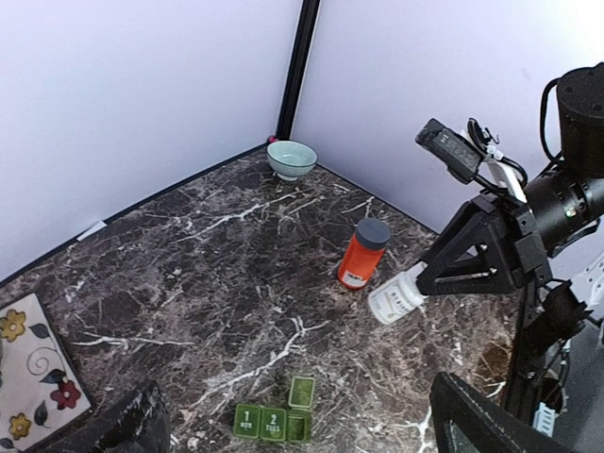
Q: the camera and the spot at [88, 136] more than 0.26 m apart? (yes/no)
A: Yes
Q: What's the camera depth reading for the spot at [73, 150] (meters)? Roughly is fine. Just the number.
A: 0.42
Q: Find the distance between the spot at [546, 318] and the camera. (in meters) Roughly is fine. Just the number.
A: 0.42
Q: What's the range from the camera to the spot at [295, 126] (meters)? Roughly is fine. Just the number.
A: 0.87
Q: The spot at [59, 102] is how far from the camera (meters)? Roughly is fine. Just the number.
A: 0.36
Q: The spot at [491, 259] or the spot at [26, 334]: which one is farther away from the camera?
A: spot at [26, 334]
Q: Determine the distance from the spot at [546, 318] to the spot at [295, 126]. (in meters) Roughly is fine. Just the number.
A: 0.76
